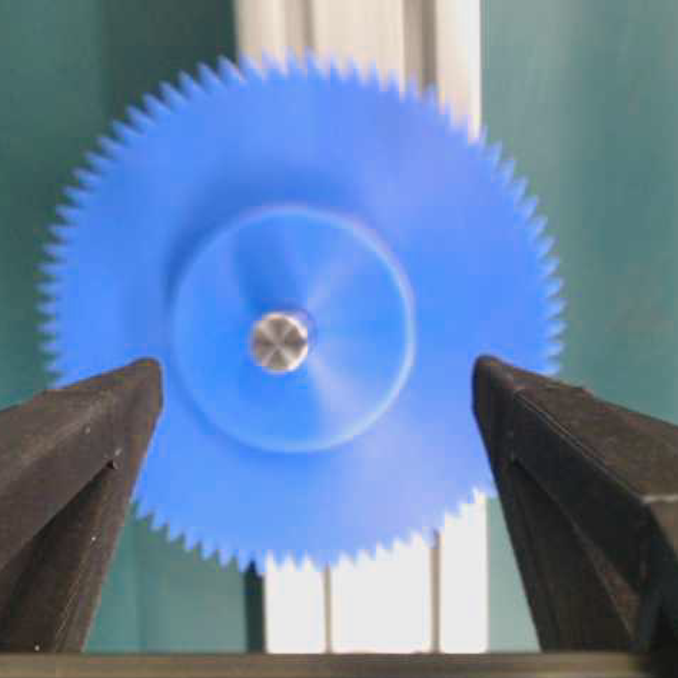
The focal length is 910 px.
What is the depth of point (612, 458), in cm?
10.8
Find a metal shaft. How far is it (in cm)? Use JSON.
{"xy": [279, 344], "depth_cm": 17.4}
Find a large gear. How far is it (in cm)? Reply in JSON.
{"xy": [303, 322], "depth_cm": 17.5}
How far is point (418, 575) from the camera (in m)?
0.229
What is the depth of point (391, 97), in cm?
17.7
